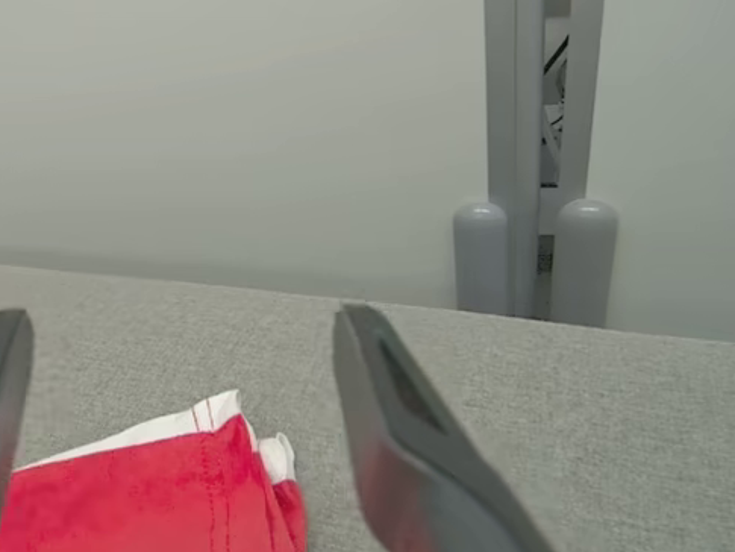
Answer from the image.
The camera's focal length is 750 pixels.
> Kindly provide the distance between pixel (175, 129) and pixel (482, 247). In inches, please.
9.9 inches
> Could you estimate how far pixel (193, 44) is from the camera in inches?
20.6 inches
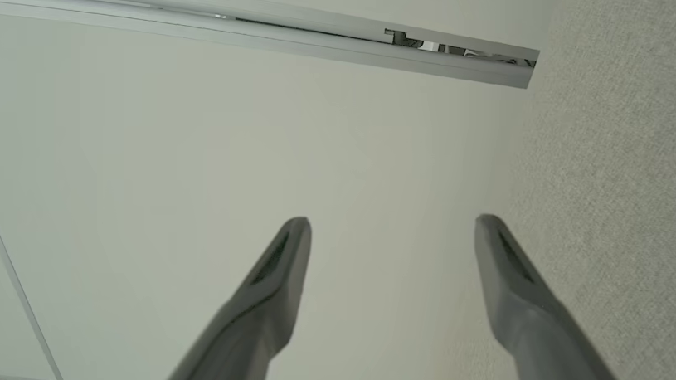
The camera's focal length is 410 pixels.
> Kindly provide the distance between pixel (562, 123) and pixel (542, 240). In inches, please.
3.4 inches
> Could you estimate how far pixel (50, 210) is from the camera in inches?
30.0 inches
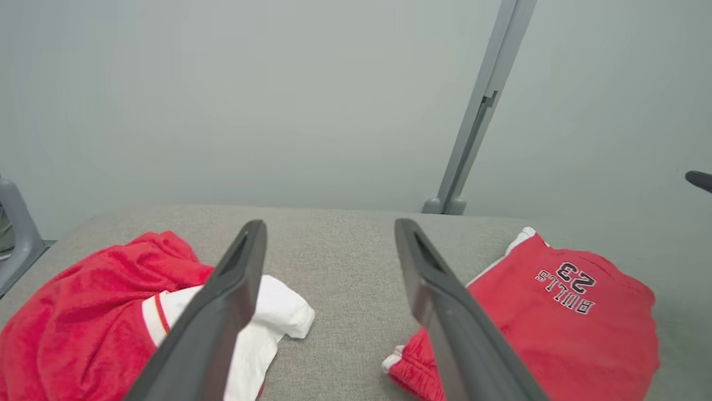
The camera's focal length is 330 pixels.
> Kindly provide the distance between pixel (162, 200) and pixel (192, 111). In inches, please.
8.8 inches
> Could you estimate how far pixel (192, 111) is from the camera in inches?
23.4 inches
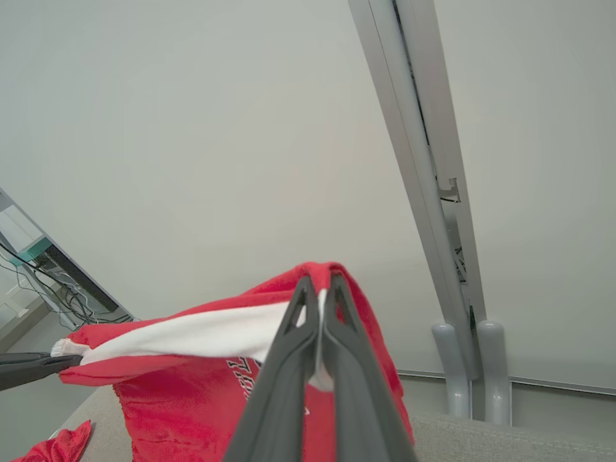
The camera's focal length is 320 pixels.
> Kindly provide the distance between pixel (516, 95) and pixel (408, 63). In inches, please.
4.2 inches
> Could you estimate how far pixel (516, 95) is from the camera in inches?
11.4 inches
